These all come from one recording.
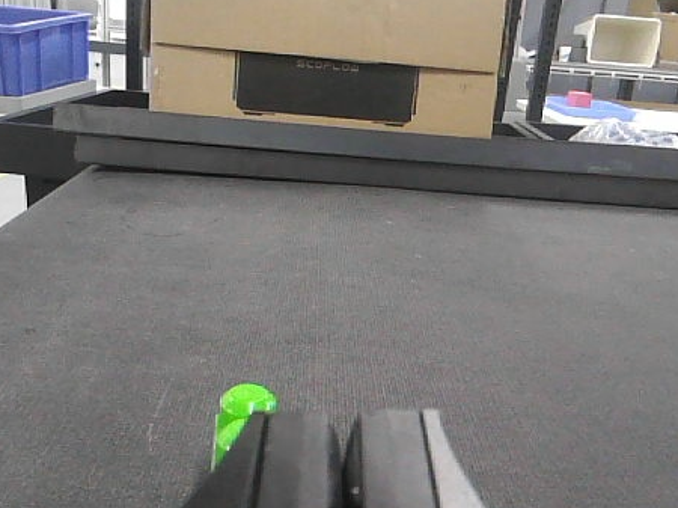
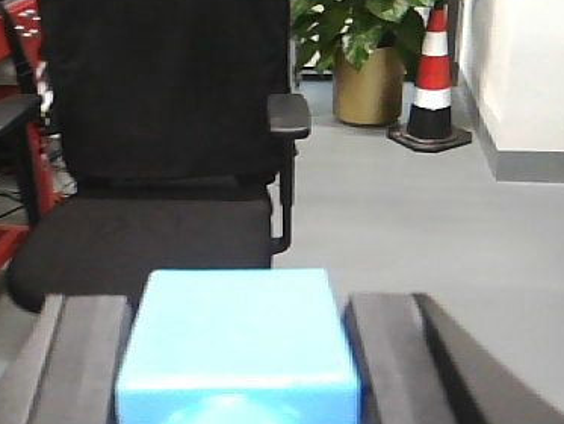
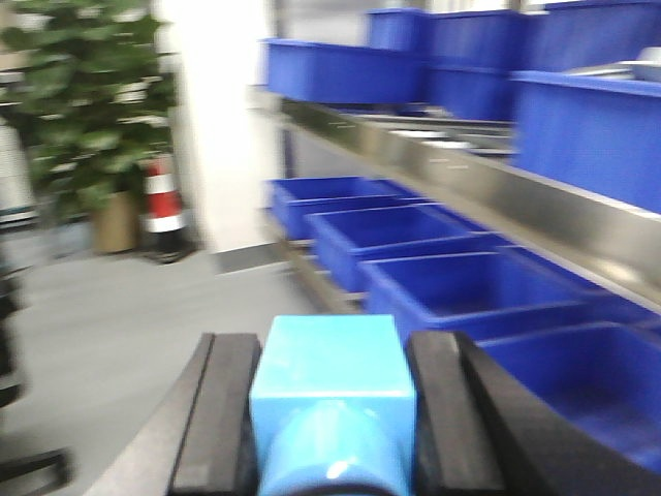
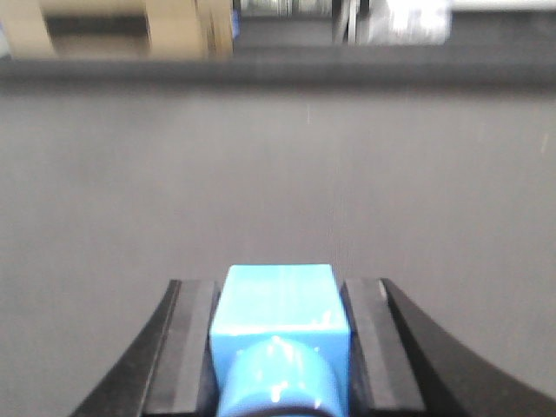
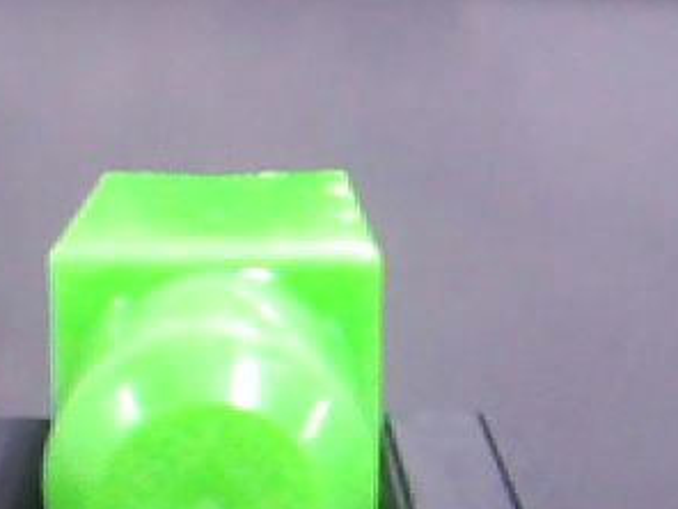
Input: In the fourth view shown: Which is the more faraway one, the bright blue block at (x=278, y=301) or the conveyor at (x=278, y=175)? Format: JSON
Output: {"answer": "conveyor"}
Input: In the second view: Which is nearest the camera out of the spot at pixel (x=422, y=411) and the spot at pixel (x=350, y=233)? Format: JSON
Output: {"answer": "spot at pixel (x=422, y=411)"}
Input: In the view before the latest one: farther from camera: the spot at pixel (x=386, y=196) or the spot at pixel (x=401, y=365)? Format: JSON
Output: {"answer": "spot at pixel (x=386, y=196)"}
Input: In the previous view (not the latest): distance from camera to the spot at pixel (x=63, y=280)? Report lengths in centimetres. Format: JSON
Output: {"answer_cm": 48.3}
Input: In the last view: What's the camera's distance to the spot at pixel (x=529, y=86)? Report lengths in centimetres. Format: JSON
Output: {"answer_cm": 77.9}
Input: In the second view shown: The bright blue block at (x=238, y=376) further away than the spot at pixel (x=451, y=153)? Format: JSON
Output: {"answer": false}
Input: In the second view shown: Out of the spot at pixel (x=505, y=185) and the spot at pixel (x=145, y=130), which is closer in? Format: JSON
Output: {"answer": "spot at pixel (x=145, y=130)"}
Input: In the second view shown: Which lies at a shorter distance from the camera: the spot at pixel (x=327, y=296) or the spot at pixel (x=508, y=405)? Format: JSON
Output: {"answer": "spot at pixel (x=508, y=405)"}
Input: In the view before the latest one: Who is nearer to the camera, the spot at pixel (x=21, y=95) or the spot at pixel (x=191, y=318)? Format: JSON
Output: {"answer": "spot at pixel (x=191, y=318)"}
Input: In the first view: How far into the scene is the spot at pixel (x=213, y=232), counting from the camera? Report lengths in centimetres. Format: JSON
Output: {"answer_cm": 74.9}
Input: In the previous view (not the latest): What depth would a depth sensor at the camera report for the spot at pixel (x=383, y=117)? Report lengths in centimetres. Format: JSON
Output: {"answer_cm": 80.3}
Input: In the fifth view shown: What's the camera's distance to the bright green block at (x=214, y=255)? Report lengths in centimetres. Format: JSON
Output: {"answer_cm": 10.2}
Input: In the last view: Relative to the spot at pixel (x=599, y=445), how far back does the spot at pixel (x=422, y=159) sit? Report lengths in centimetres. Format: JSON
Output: {"answer_cm": 18.1}
